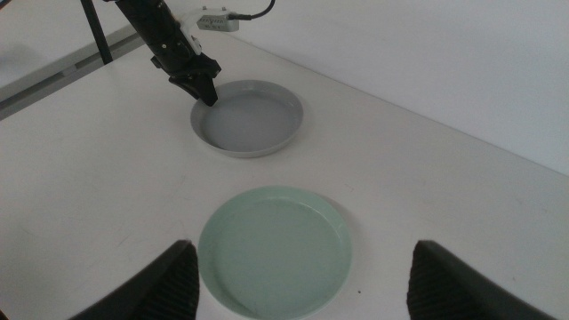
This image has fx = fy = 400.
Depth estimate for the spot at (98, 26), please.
I'd estimate 738 mm.
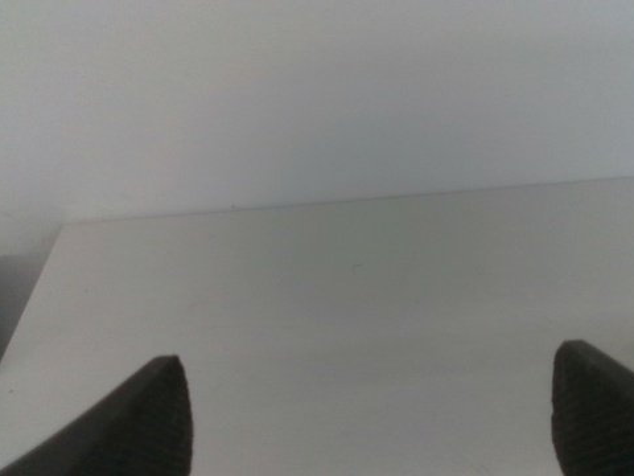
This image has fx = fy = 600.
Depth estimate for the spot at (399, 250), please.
I'd estimate 581 mm.
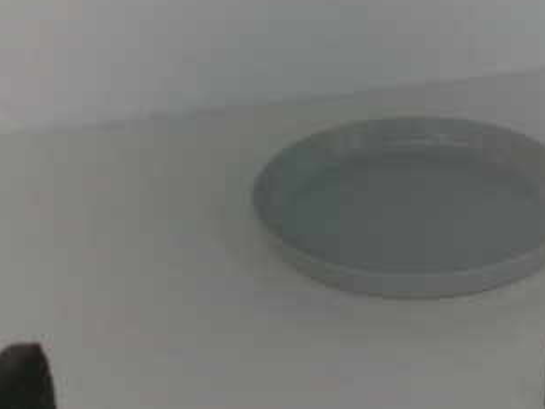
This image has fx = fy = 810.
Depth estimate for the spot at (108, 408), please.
I'd estimate 371 mm.
